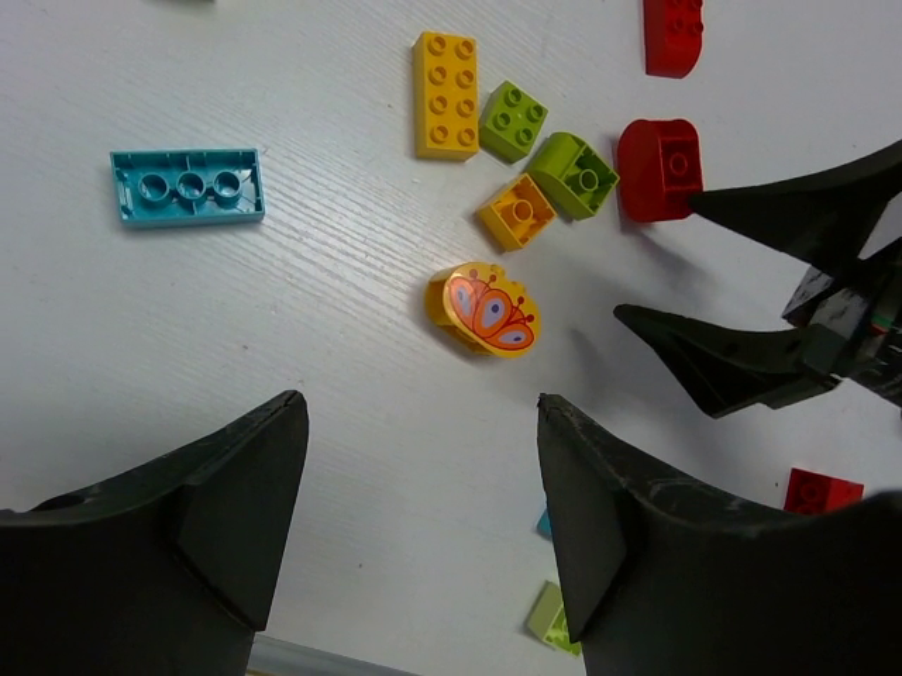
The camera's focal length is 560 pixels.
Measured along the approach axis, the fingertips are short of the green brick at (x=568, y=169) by 20.7 centimetres.
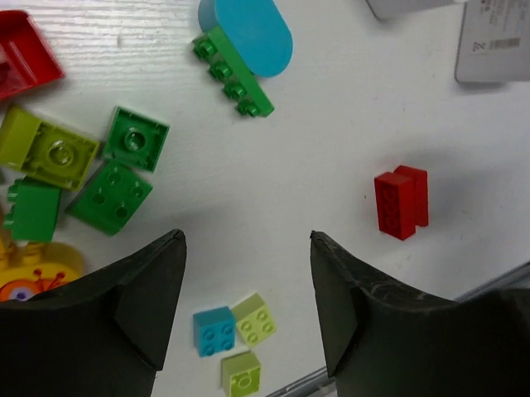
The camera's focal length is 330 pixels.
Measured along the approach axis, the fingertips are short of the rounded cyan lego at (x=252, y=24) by 12.8 centimetres.
